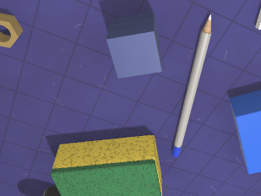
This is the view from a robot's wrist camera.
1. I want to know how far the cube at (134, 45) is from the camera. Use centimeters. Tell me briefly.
Measured from the camera, the cube at (134, 45) is 19.0 cm away.
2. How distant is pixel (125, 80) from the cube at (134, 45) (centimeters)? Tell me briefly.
The real-world distance between the cube at (134, 45) and pixel (125, 80) is approximately 5.5 cm.
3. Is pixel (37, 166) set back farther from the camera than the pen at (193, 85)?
yes
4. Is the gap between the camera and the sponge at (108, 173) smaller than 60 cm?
yes
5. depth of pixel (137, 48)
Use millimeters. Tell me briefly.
Looking through the camera, pixel (137, 48) is about 191 mm away.
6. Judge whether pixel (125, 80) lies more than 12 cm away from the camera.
yes
